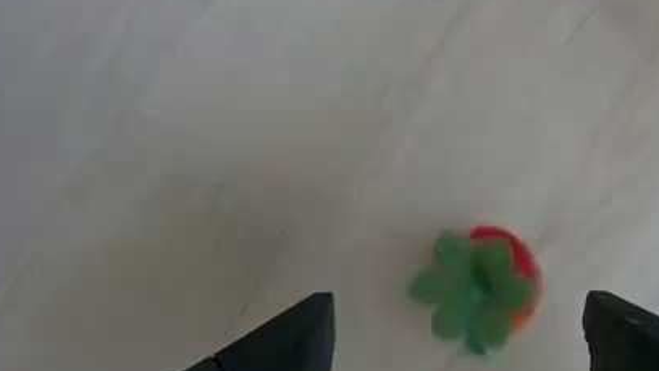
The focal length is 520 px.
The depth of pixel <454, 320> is 12.6 cm.
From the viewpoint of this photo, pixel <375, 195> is 12.5 cm away.
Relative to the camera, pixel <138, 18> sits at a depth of 11.7 cm.
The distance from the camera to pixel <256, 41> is 12.1 cm.
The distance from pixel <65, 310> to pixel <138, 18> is 6.2 cm.
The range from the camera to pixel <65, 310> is 11.4 cm.
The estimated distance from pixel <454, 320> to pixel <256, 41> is 8.1 cm.
